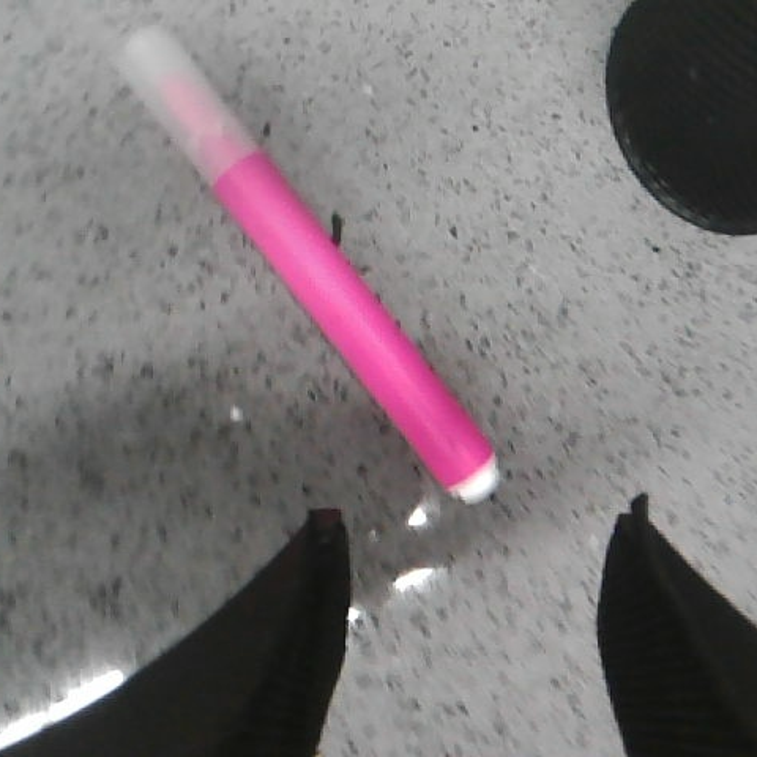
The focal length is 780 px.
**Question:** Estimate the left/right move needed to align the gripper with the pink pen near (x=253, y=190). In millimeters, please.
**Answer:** Left by 53mm

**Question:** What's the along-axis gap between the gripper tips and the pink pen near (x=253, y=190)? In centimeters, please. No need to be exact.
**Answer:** 9cm

